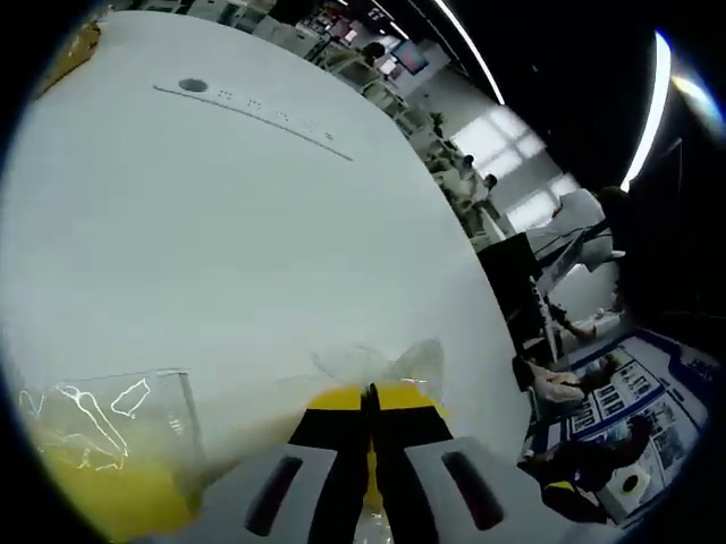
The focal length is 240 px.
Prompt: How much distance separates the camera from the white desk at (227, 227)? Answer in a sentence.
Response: In camera coordinates, the white desk at (227, 227) has a depth of 13.7 cm.

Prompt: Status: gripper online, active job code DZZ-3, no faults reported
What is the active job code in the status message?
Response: DZZ-3

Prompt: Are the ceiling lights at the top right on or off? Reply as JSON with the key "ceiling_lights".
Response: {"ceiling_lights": "on"}

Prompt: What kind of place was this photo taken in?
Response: It was taken in a large indoor workspace with people in the background.

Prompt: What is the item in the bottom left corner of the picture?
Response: a clear plastic bag with something yellow in it

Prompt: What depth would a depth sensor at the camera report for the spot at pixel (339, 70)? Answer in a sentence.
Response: The spot at pixel (339, 70) lies at roughly 173.6 cm from the camera.

